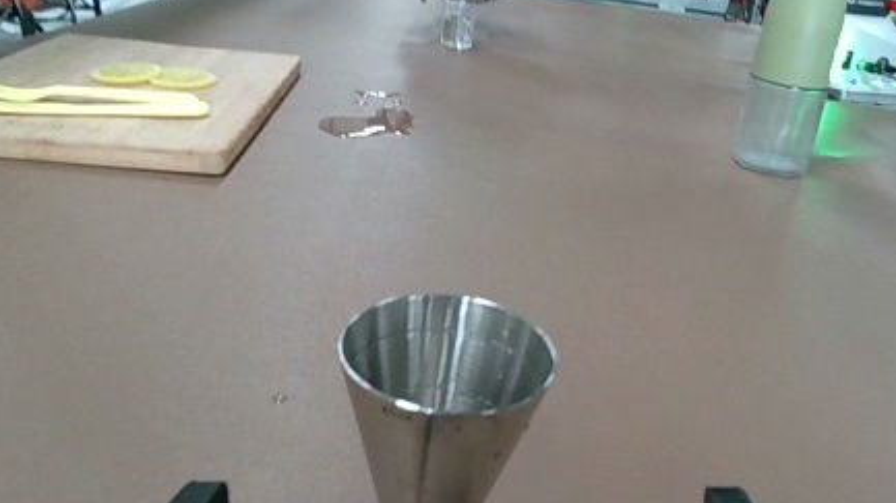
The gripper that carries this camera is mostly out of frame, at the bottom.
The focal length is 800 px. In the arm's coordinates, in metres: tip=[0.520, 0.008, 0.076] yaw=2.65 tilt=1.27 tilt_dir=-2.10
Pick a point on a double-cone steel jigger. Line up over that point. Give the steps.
Double-cone steel jigger: pixel (443, 468)
Where the gripper would land: (469, 500)
Offset right in the image: about -0.006 m
Offset up in the image: about 0.000 m
Image right, in the arm's axes = (cos(yaw), sin(yaw)) = (cos(2.65), sin(2.65)) = (-0.882, 0.472)
Image up, in the arm's axes = (-sin(yaw), cos(yaw)) = (-0.472, -0.882)
Move = offset right * image right + offset up * image up = -0.006 * (-0.882, 0.472) + 0.000 * (-0.472, -0.882) = (0.005, -0.003) m
Goal = tip + move = (0.520, 0.008) + (0.005, -0.003) = (0.525, 0.005) m
Length of the move = sqrt(0.005^2 + (-0.003)^2) = 0.006 m
Already lined up (within 0.02 m)? 0.006 < 0.02, so yes
